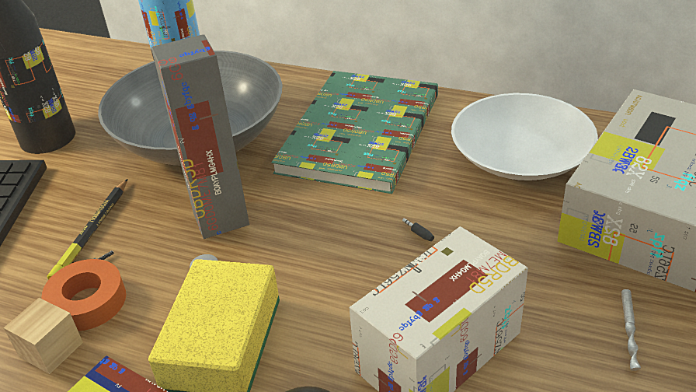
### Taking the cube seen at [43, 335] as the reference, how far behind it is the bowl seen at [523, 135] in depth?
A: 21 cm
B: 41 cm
A

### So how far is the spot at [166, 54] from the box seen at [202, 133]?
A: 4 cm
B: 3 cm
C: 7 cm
C

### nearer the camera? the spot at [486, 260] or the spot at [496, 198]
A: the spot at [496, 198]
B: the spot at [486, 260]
B

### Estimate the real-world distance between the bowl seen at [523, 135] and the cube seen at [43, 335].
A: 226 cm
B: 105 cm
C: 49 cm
C

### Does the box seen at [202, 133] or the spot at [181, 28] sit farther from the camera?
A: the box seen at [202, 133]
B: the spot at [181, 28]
B

